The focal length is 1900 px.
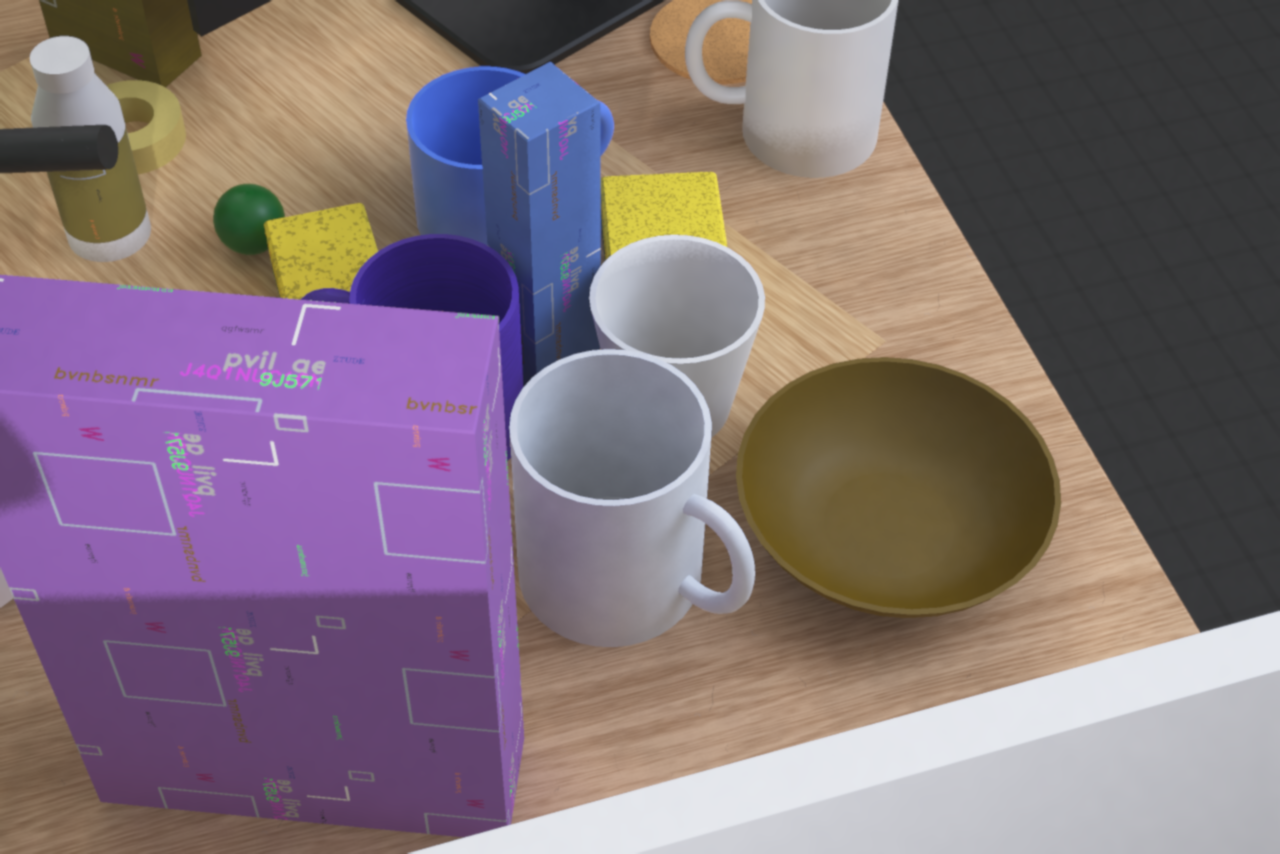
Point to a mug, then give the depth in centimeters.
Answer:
(617,454), 93.5 centimeters

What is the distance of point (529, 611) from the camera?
0.922 meters

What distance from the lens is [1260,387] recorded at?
2.132 m

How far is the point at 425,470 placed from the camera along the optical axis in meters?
0.638

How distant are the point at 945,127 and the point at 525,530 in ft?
5.394

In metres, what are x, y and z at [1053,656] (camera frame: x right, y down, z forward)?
(0.199, 0.110, 0.911)

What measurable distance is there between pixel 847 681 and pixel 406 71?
0.500 meters

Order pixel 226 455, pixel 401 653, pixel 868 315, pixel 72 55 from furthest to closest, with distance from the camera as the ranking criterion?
pixel 868 315
pixel 72 55
pixel 401 653
pixel 226 455

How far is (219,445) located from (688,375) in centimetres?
33.2

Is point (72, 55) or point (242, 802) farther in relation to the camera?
point (72, 55)

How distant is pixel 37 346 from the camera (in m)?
0.640

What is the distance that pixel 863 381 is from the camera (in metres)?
0.977

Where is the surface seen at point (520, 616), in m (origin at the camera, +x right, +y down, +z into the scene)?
(-0.058, 0.092, 0.920)

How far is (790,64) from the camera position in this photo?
1059 millimetres

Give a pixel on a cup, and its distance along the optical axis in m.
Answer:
(682, 311), 0.999 m

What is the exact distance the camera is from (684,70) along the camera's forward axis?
1172 millimetres

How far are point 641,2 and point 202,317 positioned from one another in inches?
24.37

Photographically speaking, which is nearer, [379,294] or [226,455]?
[226,455]

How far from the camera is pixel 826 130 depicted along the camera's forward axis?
3.577 ft
